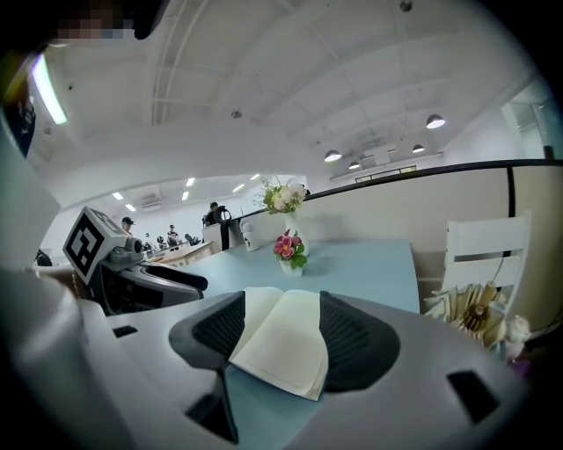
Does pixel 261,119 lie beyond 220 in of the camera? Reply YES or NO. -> NO
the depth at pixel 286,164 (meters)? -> 3.827 m
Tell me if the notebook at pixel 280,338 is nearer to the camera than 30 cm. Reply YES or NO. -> YES
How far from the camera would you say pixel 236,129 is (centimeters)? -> 270.6 cm
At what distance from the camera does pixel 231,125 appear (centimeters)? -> 262.1 cm
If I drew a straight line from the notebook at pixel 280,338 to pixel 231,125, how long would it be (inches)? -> 148.7 in
